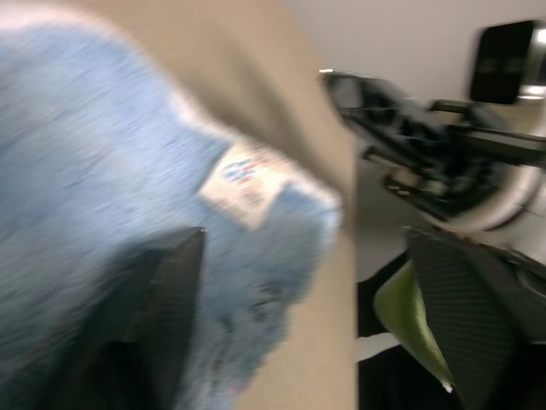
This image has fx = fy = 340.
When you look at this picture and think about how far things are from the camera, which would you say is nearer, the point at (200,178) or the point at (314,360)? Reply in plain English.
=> That's the point at (200,178).
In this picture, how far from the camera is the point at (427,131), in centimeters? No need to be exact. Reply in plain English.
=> Around 17 cm.
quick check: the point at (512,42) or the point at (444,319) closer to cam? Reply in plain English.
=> Closer: the point at (444,319)
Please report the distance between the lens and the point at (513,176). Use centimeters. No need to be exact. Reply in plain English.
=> Estimated at 17 cm.
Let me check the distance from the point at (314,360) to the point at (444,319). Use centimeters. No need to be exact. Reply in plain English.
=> The distance is about 11 cm.
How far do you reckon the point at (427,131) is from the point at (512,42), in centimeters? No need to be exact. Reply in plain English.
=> My estimate is 6 cm.
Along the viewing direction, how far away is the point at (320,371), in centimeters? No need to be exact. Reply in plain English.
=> That's 18 cm.
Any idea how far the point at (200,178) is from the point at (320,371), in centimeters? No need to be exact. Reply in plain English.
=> Best guess: 12 cm.
